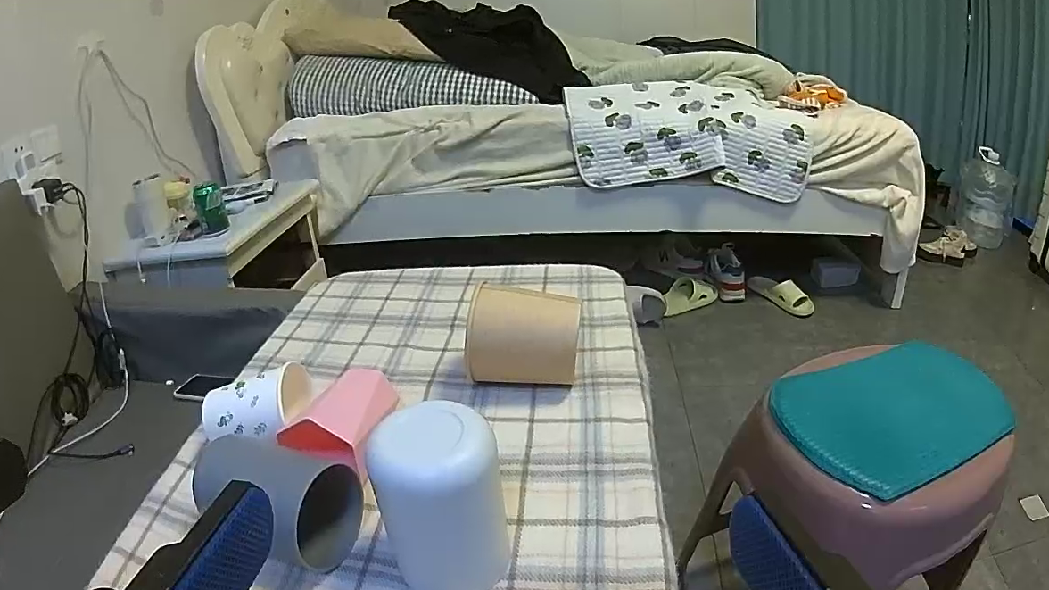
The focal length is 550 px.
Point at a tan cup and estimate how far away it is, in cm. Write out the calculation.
Pixel: (521, 336)
Edges: (467, 331), (577, 341)
Span in the image = sqrt((577 - 467)**2 + (341 - 331)**2) = 110 px
Physical span ~ 8.6 cm
Depth = focal length * physical span / span in the image = 550 * 8.6 / 110 = 43.0 cm
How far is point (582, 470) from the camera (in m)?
0.38
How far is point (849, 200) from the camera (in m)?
1.30
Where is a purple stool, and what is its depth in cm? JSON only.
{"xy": [928, 533], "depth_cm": 35.3}
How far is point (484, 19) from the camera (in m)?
1.57
